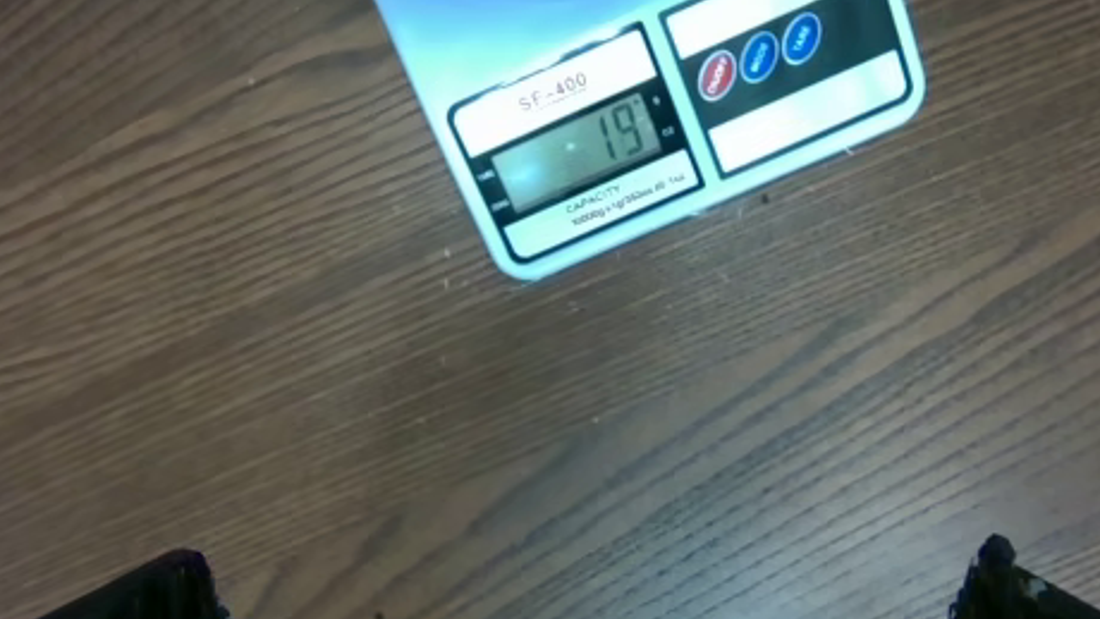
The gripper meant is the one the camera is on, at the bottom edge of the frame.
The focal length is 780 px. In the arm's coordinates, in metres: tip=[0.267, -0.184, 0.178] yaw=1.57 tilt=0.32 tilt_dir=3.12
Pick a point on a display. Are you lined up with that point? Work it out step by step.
Display: at (606, 139)
Spot straight below the gripper: (596, 344)
Error right in the image ≈ 0.003 m
Error up in the image ≈ 0.071 m
Image right, in the arm's axes = (cos(yaw), sin(yaw)) = (cos(1.57), sin(1.57)) = (0.001, 1.000)
Image up, in the arm's axes = (-sin(yaw), cos(yaw)) = (-1.000, 0.001)
Move = error right · image right + error up · image up = 0.003 · (0.001, 1.000) + 0.071 · (-1.000, 0.001) = (-0.071, 0.003) m
New position = tip + move = (0.267, -0.184) + (-0.071, 0.003) = (0.196, -0.181) m
Distance to move = √((-0.071)² + 0.003²) = 0.071 m
Lined up (within 0.02 m)? 0.071 ≥ 0.02, so no
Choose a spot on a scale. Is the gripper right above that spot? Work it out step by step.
Scale: at (654, 37)
Spot straight below the gripper: (596, 344)
Error right in the image ≈ 0.017 m
Error up in the image ≈ 0.102 m
Image right, in the arm's axes = (cos(yaw), sin(yaw)) = (cos(1.57), sin(1.57)) = (0.001, 1.000)
Image up, in the arm's axes = (-sin(yaw), cos(yaw)) = (-1.000, 0.001)
Move = error right · image right + error up · image up = 0.017 · (0.001, 1.000) + 0.102 · (-1.000, 0.001) = (-0.102, 0.017) m
New position = tip + move = (0.267, -0.184) + (-0.102, 0.017) = (0.165, -0.167) m
Distance to move = √((-0.102)² + 0.017²) = 0.103 m
Lined up (within 0.02 m)? 0.103 ≥ 0.02, so no
